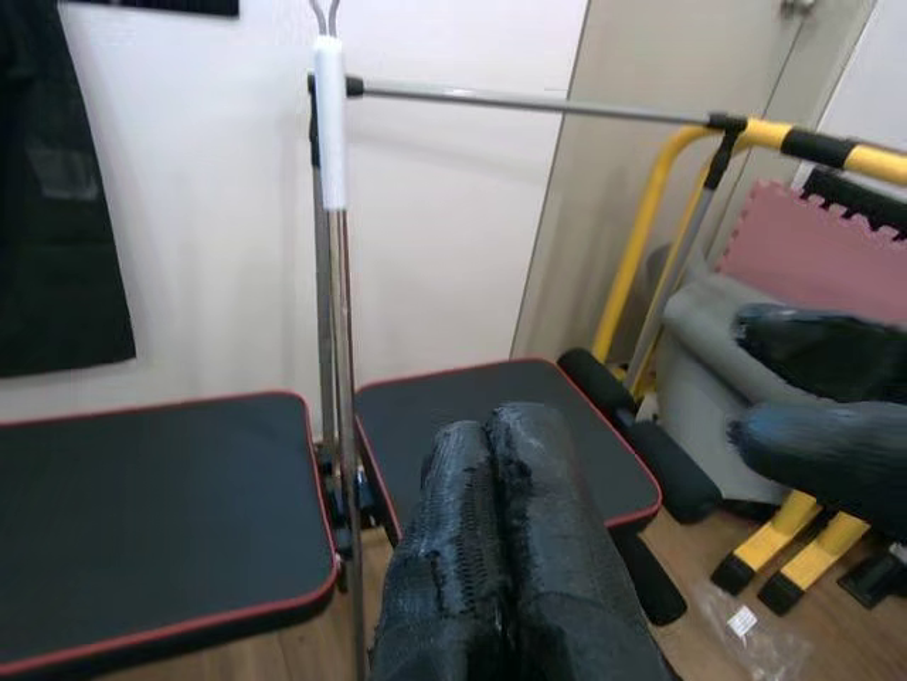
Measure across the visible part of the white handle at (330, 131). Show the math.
Physical size ≈ 14.1 cm
Endpoints: (329, 37), (331, 209)
Size in pixels = √((331 - 329)² + (209 - 37)²) = 172 px
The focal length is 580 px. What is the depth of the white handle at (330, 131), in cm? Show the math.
Distance from the camera = focal length · physical size / size in pixels = 580 · 14.1 / 172 = 47.5 cm
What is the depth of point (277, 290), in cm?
88.5
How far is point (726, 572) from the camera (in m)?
0.969
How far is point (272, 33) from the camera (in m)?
0.693
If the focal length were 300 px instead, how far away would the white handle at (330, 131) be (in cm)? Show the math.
Distance from the camera = focal length · physical size / size in pixels = 300 · 14.1 / 172 = 24.6 cm
